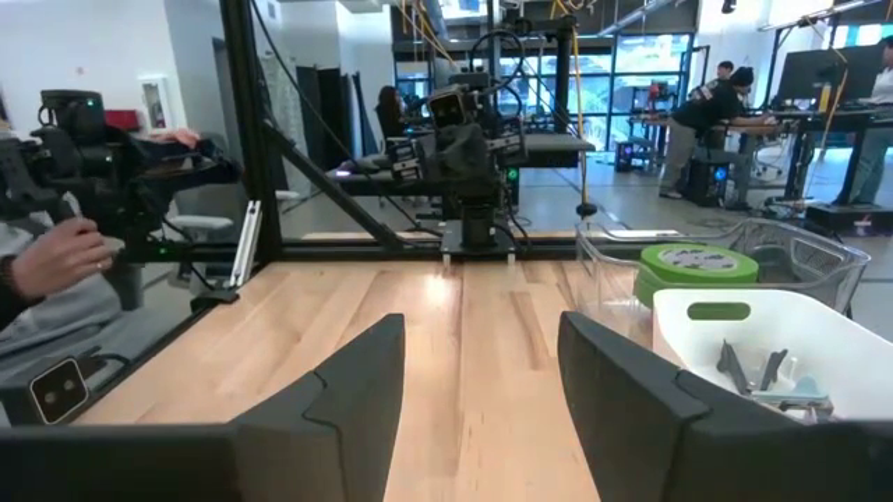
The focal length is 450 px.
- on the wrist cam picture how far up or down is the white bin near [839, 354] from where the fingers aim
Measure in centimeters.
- down: 14.8cm
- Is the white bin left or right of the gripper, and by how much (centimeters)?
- right: 31.0cm
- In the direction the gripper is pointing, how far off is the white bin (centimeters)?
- 21.6cm
